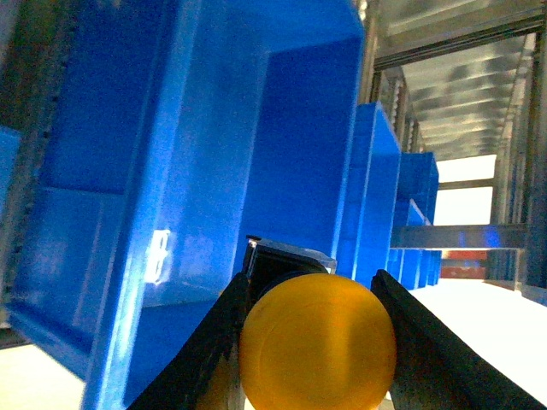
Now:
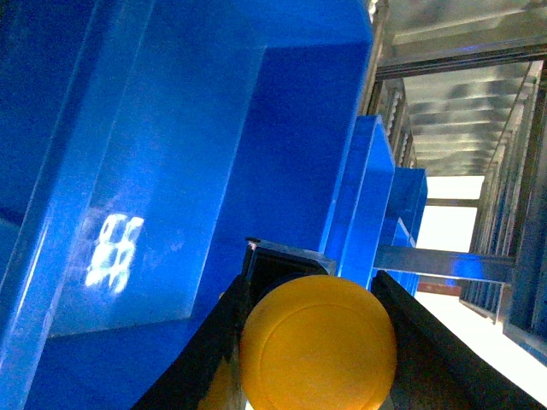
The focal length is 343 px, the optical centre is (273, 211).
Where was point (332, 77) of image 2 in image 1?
[330, 71]
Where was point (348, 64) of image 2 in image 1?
[344, 58]
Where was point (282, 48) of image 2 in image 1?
[283, 51]
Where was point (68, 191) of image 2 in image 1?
[153, 165]
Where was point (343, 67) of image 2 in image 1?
[339, 62]
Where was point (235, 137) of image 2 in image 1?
[250, 134]
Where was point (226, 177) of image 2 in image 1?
[245, 170]
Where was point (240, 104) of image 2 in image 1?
[252, 105]
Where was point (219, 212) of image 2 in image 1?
[243, 202]
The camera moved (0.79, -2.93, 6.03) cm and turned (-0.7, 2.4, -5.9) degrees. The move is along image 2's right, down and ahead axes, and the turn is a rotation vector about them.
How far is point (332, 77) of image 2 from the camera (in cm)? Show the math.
In image 1: (330, 71)
Lens distortion: small
With the camera's turn undone = (330, 71) rotated by (0.7, -2.4, 5.9) degrees = (330, 73)
Disparity in y = 73 - 77 = -4 px, too small to triangulate
Depth by eye ~ 49.3 cm
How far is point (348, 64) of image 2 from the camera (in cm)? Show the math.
In image 1: (344, 58)
Lens distortion: small
With the camera's turn undone = (344, 58) rotated by (0.7, -2.4, 5.9) degrees = (345, 62)
Disparity in x = 345 - 348 = -3 px, too small to triangulate
Depth by eye ~ 48.8 cm
